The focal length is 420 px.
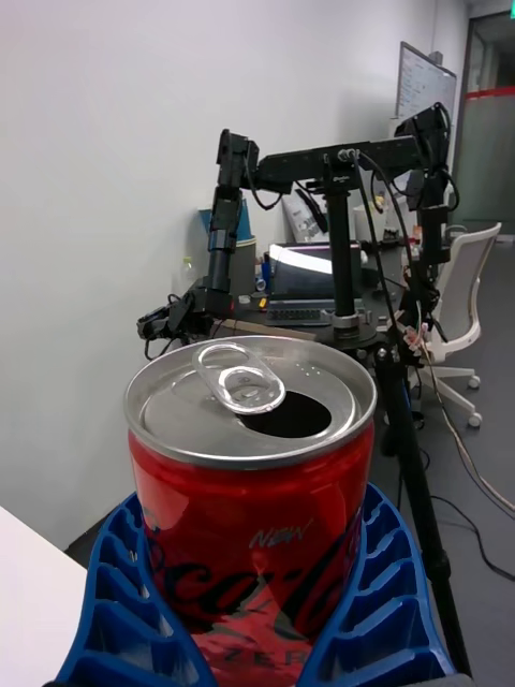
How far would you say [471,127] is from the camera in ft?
18.51

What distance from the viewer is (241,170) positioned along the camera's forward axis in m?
0.58

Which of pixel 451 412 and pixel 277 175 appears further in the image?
pixel 451 412

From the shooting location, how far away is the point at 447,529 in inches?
60.11

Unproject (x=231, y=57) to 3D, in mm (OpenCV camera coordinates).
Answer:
(-91, -1208, 1739)

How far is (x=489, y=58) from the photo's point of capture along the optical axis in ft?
17.62

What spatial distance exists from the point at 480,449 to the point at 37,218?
6.495 feet

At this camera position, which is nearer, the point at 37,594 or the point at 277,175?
the point at 37,594

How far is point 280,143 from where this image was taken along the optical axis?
7.022 feet

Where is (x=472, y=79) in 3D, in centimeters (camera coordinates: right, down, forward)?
(290.0, -352.8, 549.7)

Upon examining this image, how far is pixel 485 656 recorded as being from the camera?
3.740 ft

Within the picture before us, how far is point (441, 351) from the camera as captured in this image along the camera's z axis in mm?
1910

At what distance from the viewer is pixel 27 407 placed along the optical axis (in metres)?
1.27

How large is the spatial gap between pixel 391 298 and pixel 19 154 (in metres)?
1.30

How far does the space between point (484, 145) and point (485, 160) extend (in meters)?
0.19

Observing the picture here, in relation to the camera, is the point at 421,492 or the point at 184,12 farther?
the point at 184,12

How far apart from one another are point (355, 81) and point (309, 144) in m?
0.77
